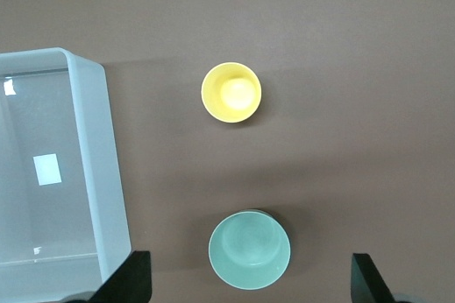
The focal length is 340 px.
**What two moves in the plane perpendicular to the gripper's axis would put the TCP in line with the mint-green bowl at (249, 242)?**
Left 2.9 cm, down 14.3 cm

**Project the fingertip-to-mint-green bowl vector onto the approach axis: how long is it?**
35.0 cm

